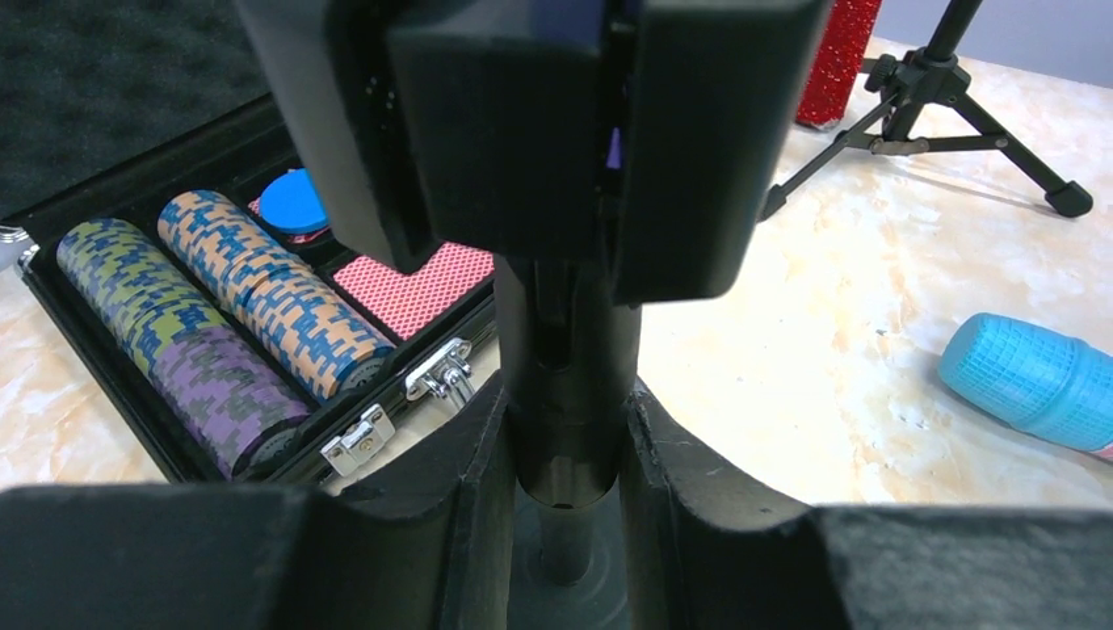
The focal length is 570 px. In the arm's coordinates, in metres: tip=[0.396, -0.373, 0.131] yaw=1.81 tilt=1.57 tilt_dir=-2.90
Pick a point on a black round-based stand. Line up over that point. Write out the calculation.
Black round-based stand: pixel (582, 604)
Spot straight below the gripper: (577, 534)
Offset right in the picture ≈ 0.002 m
Offset up in the picture ≈ -0.029 m
Picture right, in the arm's axes = (cos(yaw), sin(yaw)) = (cos(1.81), sin(1.81)) = (-0.237, 0.972)
Picture up, in the arm's axes = (-sin(yaw), cos(yaw)) = (-0.972, -0.237)
Move = offset right × picture right + offset up × picture up = 0.002 × (-0.237, 0.972) + (-0.029) × (-0.972, -0.237) = (0.028, 0.009) m
New position = tip + move = (0.396, -0.373) + (0.028, 0.009) = (0.424, -0.364) m
Length of the move = √(0.028² + 0.009²) = 0.029 m
Already lined up (within 0.02 m)? 0.029 ≥ 0.02, so no
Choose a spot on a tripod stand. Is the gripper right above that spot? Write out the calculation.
Tripod stand: pixel (918, 82)
Spot straight below the gripper: (577, 534)
Offset right in the picture ≈ 0.200 m
Offset up in the picture ≈ 0.227 m
Picture right, in the arm's axes = (cos(yaw), sin(yaw)) = (cos(1.81), sin(1.81)) = (-0.237, 0.972)
Picture up, in the arm's axes = (-sin(yaw), cos(yaw)) = (-0.972, -0.237)
Move = offset right × picture right + offset up × picture up = 0.200 × (-0.237, 0.972) + 0.227 × (-0.972, -0.237) = (-0.268, 0.141) m
New position = tip + move = (0.396, -0.373) + (-0.268, 0.141) = (0.128, -0.232) m
Length of the move = √((-0.268)² + 0.141²) = 0.303 m
Lined up (within 0.02 m)? 0.303 ≥ 0.02, so no
